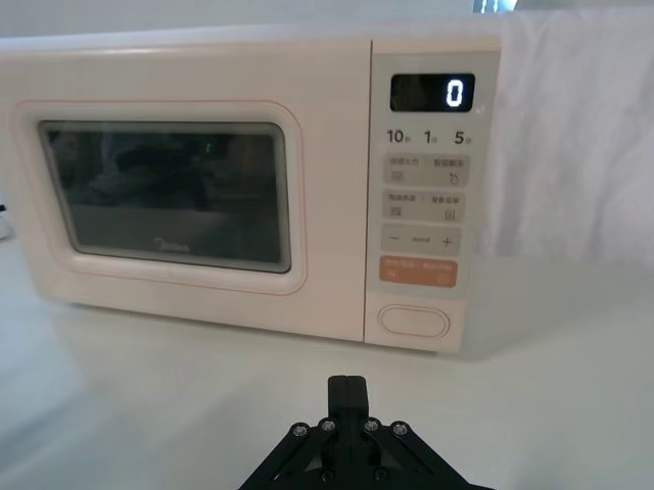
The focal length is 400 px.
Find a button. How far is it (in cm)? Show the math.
Position in the image: (415, 321)
Edge pixels: (378, 317), (449, 324)
Size in pixels = √((449 − 378)² + (324 − 317)²) = 71 px
Actual size ≈ 5.7 cm
Depth = focal length × actual size / size in pixels = 400 × 5.7 / 71 = 32.1 cm
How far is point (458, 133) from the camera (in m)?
0.262
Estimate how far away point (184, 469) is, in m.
0.256
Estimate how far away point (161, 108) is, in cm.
30.2
